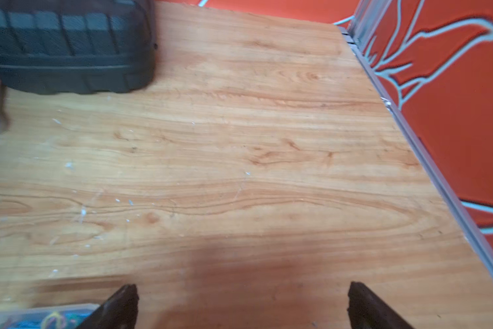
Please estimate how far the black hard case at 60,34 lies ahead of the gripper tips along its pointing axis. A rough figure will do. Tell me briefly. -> 5 inches more.
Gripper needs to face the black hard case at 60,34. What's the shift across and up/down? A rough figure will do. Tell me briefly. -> Move 6 inches left and 4 inches up to align with the black hard case at 60,34.
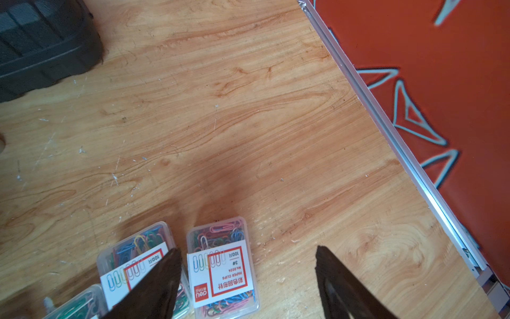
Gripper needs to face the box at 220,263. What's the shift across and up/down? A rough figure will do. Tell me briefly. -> Move 1 inch left and 2 inches down to align with the box at 220,263.
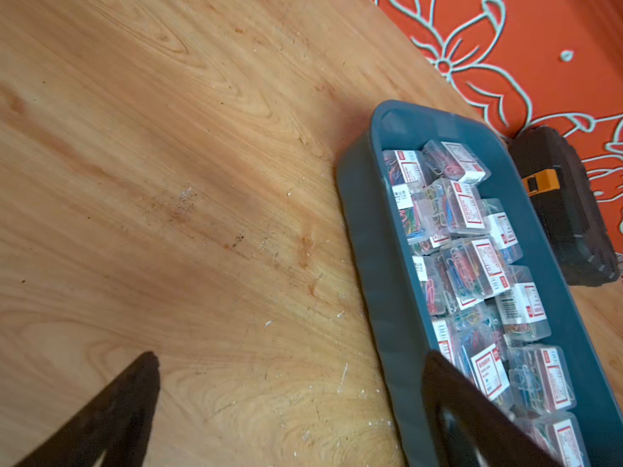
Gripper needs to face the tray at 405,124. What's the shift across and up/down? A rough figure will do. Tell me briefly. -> Move 5 inches right and 1 inch up to align with the tray at 405,124.
